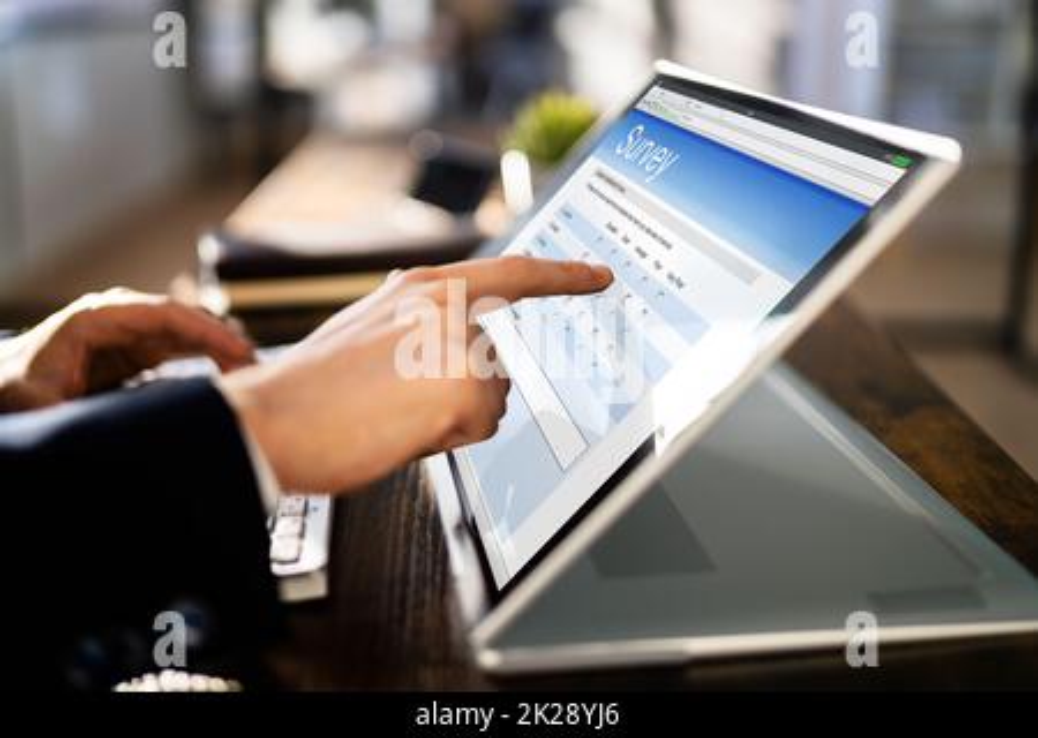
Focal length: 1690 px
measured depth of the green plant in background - 201.9 centimetres
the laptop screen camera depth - 79.3 centimetres
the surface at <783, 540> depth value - 83.9 centimetres
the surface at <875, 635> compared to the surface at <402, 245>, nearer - The surface at <875, 635>
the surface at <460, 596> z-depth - 80.9 centimetres
